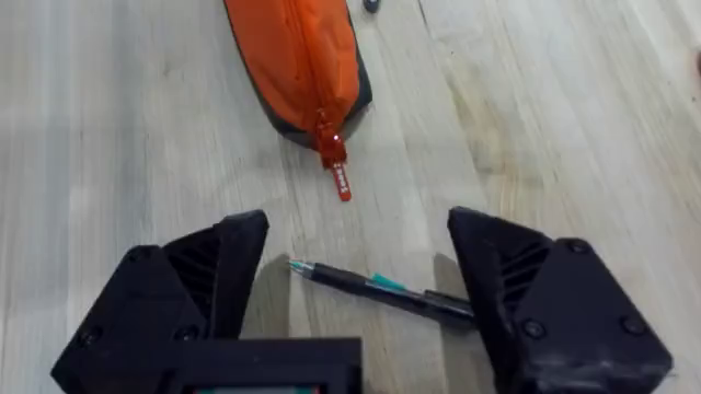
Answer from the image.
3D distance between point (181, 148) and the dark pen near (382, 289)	17.4 cm.
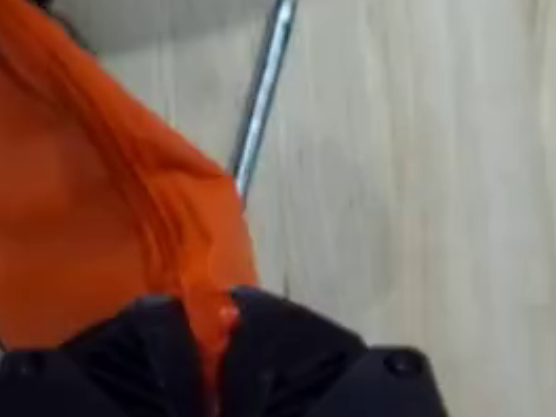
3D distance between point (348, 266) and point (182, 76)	11.4 cm.
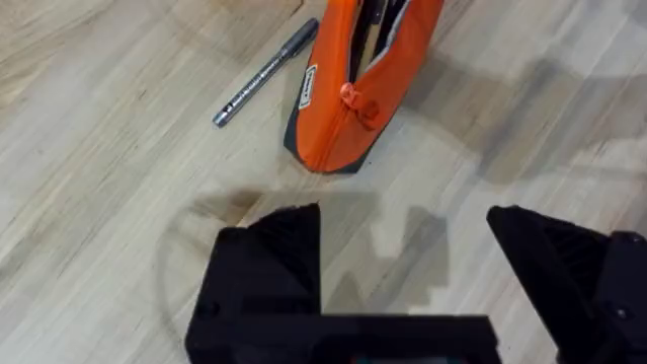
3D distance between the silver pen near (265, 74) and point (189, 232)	16.5 cm.
